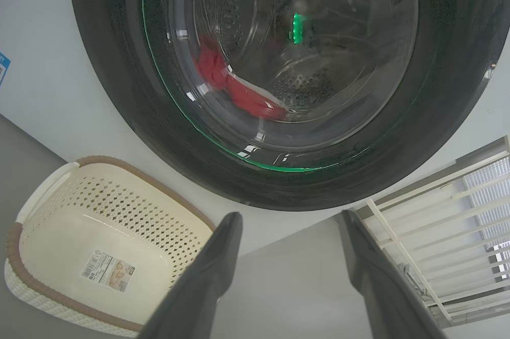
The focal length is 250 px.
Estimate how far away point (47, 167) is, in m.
0.433
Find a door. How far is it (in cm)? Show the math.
Location: (423, 128)
Edge pixels: (114, 105), (473, 105)
Span in pixels = 473 - 114 = 359 px
Real span ≈ 46.3 cm
Distance from the camera = focal length * real span / span in pixels = 250 * 46.3 / 359 = 32.2 cm
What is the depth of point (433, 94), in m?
0.308
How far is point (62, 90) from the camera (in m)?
0.361
